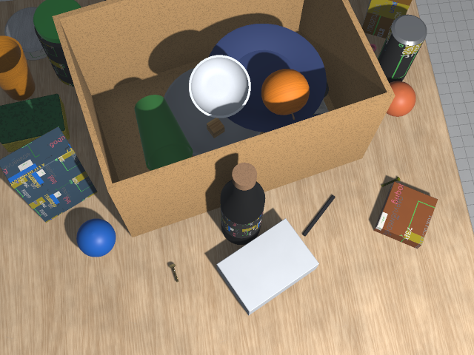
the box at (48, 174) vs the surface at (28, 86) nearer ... The box at (48, 174)
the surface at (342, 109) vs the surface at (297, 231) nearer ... The surface at (342, 109)
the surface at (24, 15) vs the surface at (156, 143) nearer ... The surface at (156, 143)
